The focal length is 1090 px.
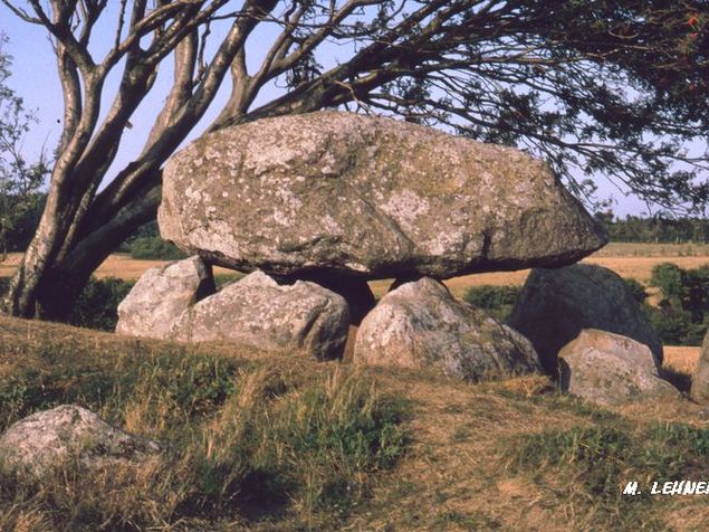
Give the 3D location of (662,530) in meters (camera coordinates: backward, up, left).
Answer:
(-7.29, -1.75, -2.04)

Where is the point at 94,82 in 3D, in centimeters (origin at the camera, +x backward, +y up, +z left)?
(-1532, 259, 367)

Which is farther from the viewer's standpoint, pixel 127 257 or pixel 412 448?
pixel 127 257

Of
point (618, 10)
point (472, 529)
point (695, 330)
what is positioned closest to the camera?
point (472, 529)

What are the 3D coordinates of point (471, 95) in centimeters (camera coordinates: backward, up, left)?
(-1756, 273, -188)

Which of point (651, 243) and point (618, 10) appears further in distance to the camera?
point (651, 243)

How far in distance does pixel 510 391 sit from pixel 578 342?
283 centimetres

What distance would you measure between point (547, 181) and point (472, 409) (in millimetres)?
4519

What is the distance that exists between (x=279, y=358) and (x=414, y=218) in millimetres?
2726

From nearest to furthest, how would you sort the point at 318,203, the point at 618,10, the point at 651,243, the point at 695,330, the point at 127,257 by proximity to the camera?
the point at 318,203 → the point at 618,10 → the point at 695,330 → the point at 127,257 → the point at 651,243

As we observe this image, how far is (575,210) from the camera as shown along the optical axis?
13.5 metres

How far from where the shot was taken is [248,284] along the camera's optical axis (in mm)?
12954

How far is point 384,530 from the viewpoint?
7334mm

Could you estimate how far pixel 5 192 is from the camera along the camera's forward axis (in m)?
16.5

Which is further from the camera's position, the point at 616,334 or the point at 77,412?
the point at 616,334

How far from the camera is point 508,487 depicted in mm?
7879

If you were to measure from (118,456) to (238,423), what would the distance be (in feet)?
5.47

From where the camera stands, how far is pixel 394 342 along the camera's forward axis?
11792 mm

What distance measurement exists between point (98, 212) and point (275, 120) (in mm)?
4481

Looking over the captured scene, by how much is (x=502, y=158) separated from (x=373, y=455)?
19.6 feet

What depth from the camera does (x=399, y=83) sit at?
17987 mm

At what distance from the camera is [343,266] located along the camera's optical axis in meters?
12.8

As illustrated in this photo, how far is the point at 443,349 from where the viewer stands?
11826mm
